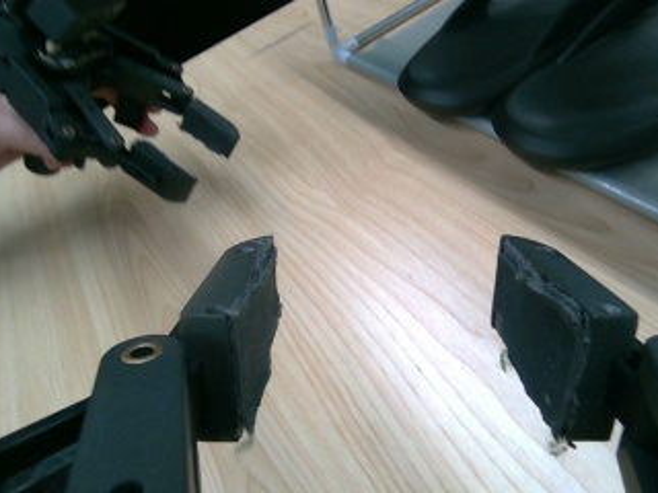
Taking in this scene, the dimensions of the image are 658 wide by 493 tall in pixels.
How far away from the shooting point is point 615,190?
0.24 m

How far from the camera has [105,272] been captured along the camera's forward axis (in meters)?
0.33

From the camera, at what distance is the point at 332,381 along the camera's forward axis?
0.23 metres

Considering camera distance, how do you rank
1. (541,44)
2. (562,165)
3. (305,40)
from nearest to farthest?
(562,165) < (541,44) < (305,40)

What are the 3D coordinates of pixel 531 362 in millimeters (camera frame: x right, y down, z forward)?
(38, 22, 83)

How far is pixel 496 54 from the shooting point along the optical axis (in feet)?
0.97

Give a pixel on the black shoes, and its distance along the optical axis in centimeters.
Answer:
[595,70], 25.8 centimeters

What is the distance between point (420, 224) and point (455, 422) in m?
0.12

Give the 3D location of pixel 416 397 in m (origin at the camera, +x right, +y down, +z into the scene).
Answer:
(0.041, 0.071, 0.209)

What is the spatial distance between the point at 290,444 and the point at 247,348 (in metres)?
0.16

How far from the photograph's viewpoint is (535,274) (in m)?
0.08

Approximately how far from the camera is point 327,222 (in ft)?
0.97

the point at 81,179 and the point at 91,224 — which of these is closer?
the point at 91,224

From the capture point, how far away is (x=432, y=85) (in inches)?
11.67

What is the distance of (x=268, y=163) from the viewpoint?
356 mm

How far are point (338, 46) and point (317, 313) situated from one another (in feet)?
0.90

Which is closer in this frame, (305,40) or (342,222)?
(342,222)

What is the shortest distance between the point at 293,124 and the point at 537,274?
326 mm
